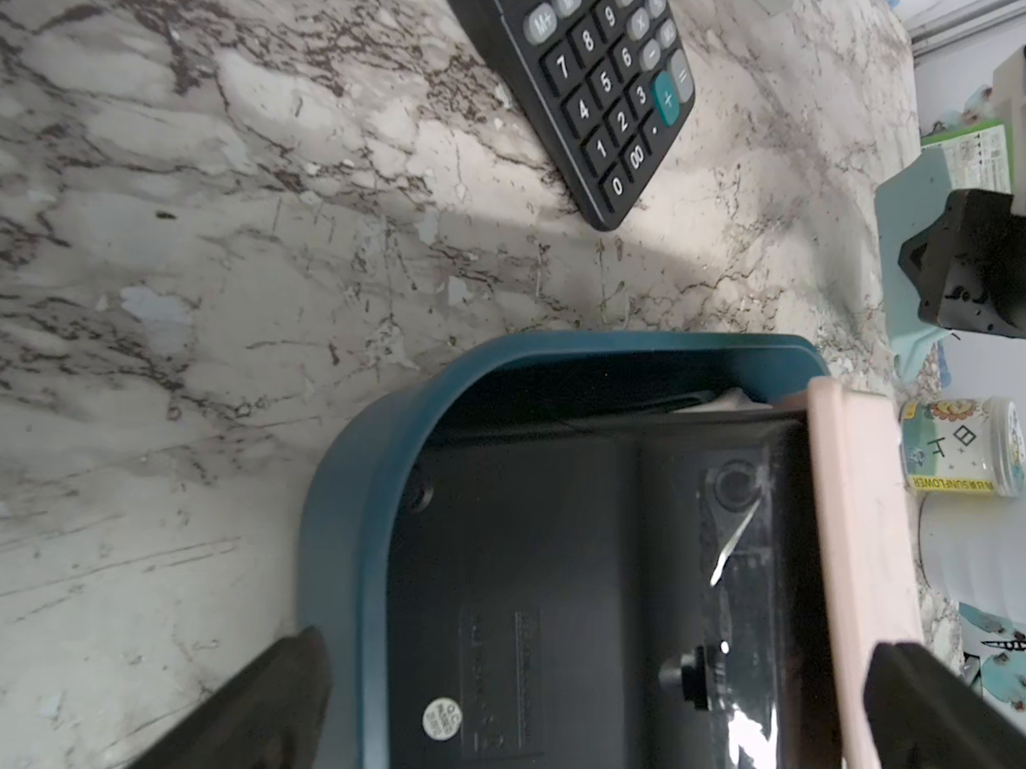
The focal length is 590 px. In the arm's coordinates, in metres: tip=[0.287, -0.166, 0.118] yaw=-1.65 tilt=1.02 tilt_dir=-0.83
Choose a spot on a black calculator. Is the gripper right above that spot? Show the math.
Black calculator: pixel (573, 32)
Where the gripper would land: (382, 603)
Error right in the image ≈ 0.069 m
Error up in the image ≈ 0.185 m
Image right, in the arm's axes = (cos(yaw), sin(yaw)) = (cos(-1.65), sin(-1.65)) = (-0.079, -0.997)
Image up, in the arm's axes = (-sin(yaw), cos(yaw)) = (0.997, -0.079)
Move = error right × image right + error up × image up = 0.069 × (-0.079, -0.997) + 0.185 × (0.997, -0.079) = (0.179, -0.083) m
New position = tip + move = (0.287, -0.166) + (0.179, -0.083) = (0.466, -0.249) m
Distance to move = √(0.179² + (-0.083)²) = 0.197 m
Lined up (within 0.02 m)? 0.197 ≥ 0.02, so no
